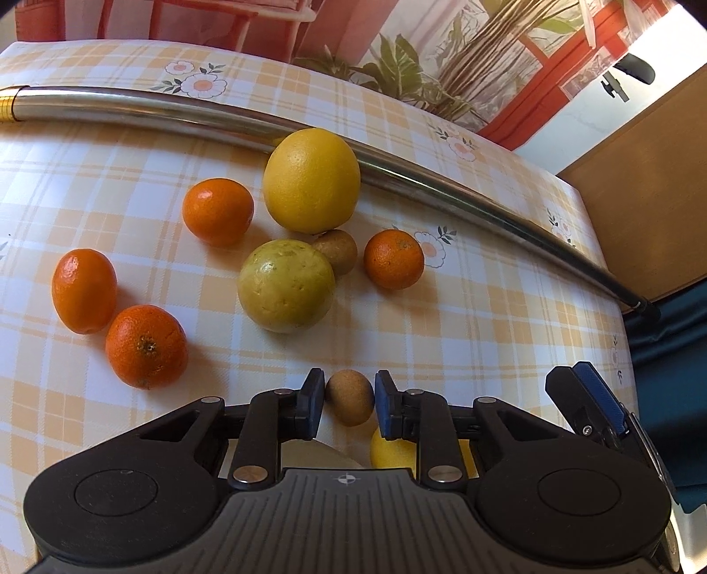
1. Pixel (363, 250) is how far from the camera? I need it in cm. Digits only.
21.7
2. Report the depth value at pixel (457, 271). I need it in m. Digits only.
0.247
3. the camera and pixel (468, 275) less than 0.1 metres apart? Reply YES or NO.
NO
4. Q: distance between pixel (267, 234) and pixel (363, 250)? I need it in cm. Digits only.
6.4
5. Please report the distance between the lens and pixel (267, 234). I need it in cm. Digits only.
19.1
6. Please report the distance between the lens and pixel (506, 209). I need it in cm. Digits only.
26.3
